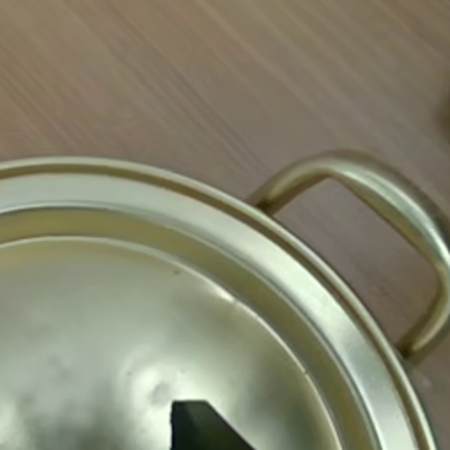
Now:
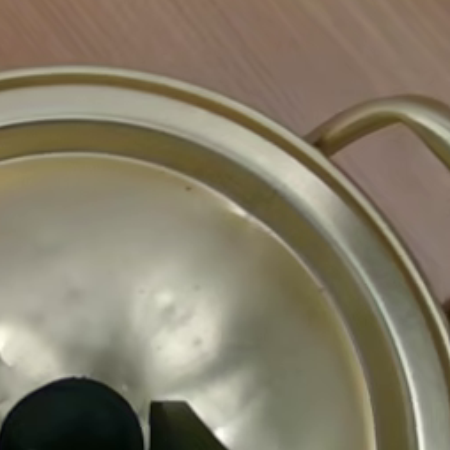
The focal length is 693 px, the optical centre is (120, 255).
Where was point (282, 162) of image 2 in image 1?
[237, 223]
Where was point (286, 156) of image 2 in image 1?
[240, 218]
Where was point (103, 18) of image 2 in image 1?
[66, 91]
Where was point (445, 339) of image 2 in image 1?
[407, 379]
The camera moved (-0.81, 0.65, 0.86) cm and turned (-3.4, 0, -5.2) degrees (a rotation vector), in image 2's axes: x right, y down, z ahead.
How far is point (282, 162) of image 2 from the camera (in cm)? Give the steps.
Same point in image 1: (237, 223)
Lens distortion: small
Without the rotation = (237, 223) rotated by (3.4, 0, 5.2) degrees = (242, 192)
Shift in x = 242 - 282 = -40 px
Pixels from centre = 242 - 120 = 122 px
Depth = (focal length * move right - pixels from centre * move ahead) / shift = (693 * (-0.81) - 122 * 0.86) / (-40) = (-561.33 - 104.92) / (-40) = -666.25 / (-40) = 16.7 cm
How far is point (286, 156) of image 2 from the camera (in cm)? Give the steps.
Same point in image 1: (240, 218)
Lens distortion: small
Without the rotation = (240, 218) rotated by (3.4, 0, 5.2) degrees = (245, 188)
Shift in x = 245 - 286 = -41 px
Pixels from centre = 245 - 120 = 125 px
Depth = (focal length * move right - pixels from centre * move ahead) / shift = (693 * (-0.81) - 125 * 0.86) / (-41) = (-561.33 - 107.5) / (-41) = -668.83 / (-41) = 16.3 cm
